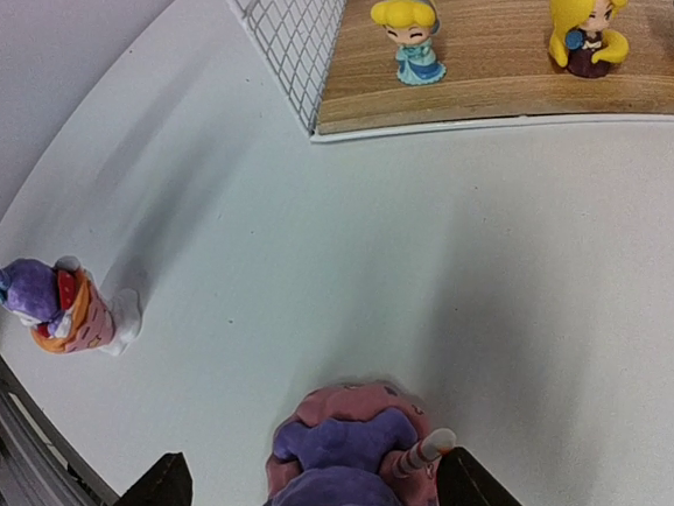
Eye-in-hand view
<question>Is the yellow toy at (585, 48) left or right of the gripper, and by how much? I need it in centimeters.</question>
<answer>13 to the right</answer>
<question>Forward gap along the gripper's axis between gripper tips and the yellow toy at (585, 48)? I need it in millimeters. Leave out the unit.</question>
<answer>105</answer>
